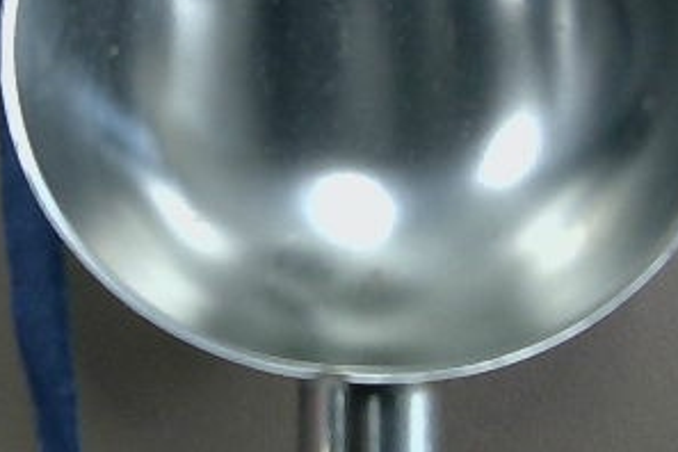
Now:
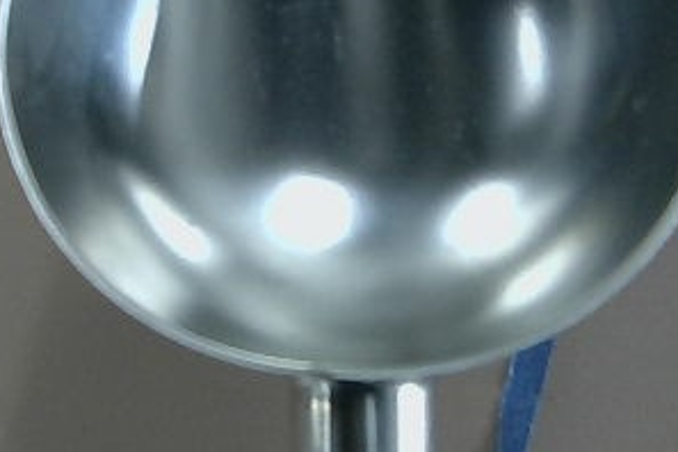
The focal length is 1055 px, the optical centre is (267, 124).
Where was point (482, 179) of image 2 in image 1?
moved
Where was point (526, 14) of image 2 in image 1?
moved
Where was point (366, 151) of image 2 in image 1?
moved
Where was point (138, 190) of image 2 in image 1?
moved
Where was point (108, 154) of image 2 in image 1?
moved
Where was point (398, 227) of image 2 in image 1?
moved
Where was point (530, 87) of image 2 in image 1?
moved
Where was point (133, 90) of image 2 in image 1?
moved
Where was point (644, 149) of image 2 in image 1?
on the gripper
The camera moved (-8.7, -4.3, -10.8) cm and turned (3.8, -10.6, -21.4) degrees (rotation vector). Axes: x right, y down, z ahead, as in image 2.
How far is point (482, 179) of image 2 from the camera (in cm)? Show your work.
Match in image 1: it moved, so can't triangulate
Depth by eye ≈ 10.7 cm
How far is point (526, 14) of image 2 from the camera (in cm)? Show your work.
Match in image 1: it moved, so can't triangulate
Depth by eye ≈ 11.1 cm
